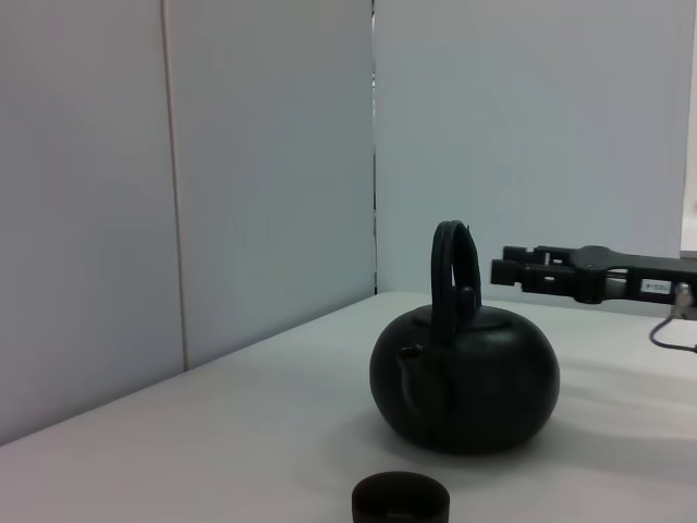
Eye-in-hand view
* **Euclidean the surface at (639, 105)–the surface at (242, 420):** 58.0 cm
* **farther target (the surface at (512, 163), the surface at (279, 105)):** the surface at (512, 163)
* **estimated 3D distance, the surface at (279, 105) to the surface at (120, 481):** 45.1 cm
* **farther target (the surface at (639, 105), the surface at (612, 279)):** the surface at (639, 105)
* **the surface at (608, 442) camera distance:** 47.0 cm
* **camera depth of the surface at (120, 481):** 43.1 cm
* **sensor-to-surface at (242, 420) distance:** 52.5 cm
